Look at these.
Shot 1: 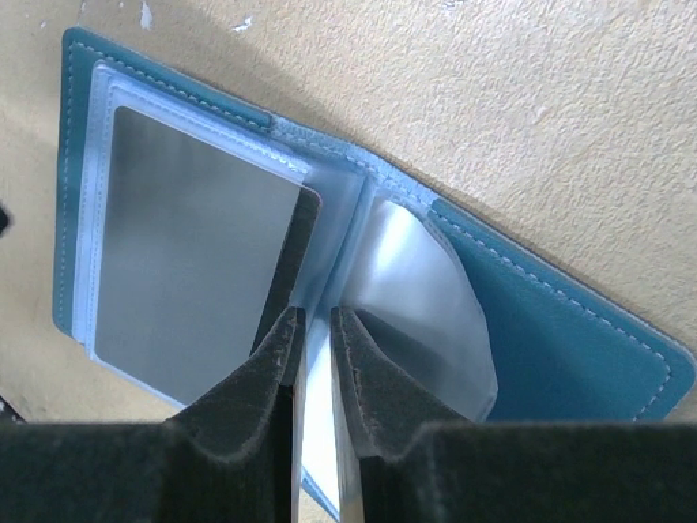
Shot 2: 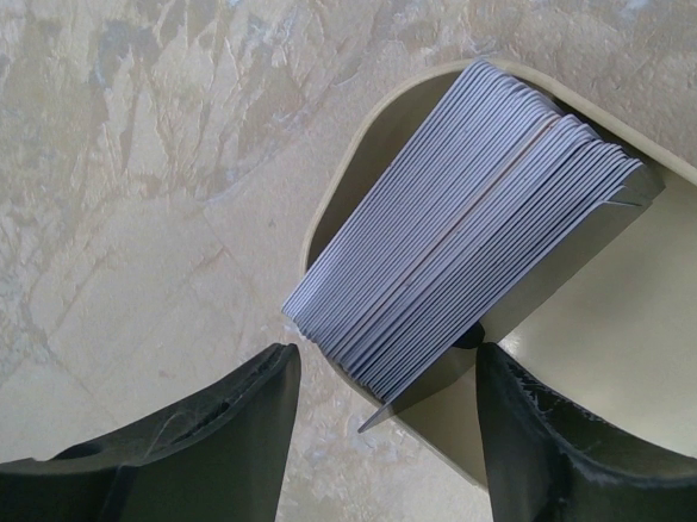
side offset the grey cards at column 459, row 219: 0.7 inches right
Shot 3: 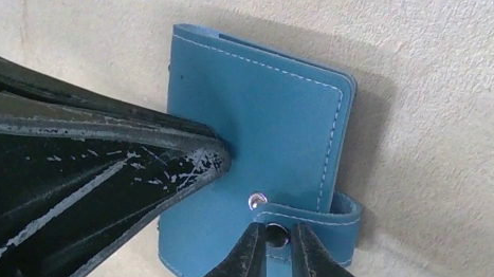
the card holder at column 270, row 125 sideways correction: 0.1 inches left
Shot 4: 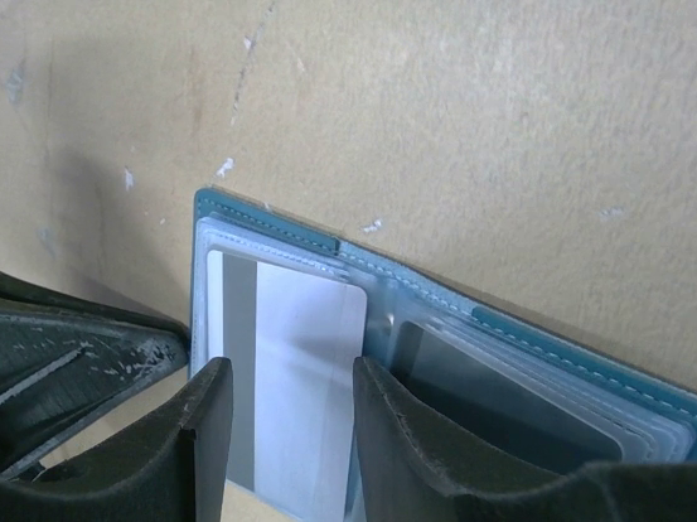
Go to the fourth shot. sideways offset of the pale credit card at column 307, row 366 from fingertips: 0.2 inches right
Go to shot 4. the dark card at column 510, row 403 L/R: Right
